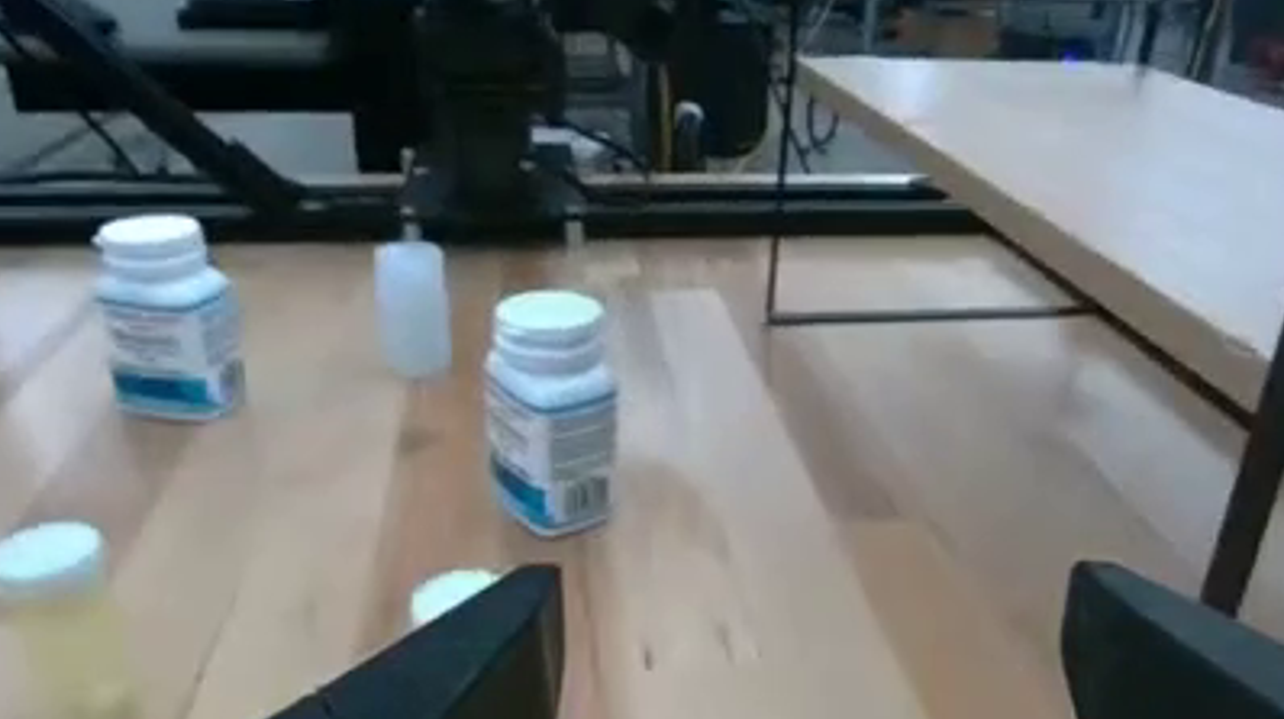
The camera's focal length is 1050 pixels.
Q: To slide the small white-capped bottle at pixel x=550, y=372 until it touches the small pale bottle at pixel x=46, y=565, which way, right or left, must the small white-capped bottle at pixel x=550, y=372 be pushed as seen in the image?
A: Left.
Q: Seen from the camera, does reaching the small white-capped bottle at pixel x=550, y=372 from its left put the hand between the small pale bottle at pixel x=46, y=565 and the small white-capped bottle at pixel x=550, y=372?
A: Yes.
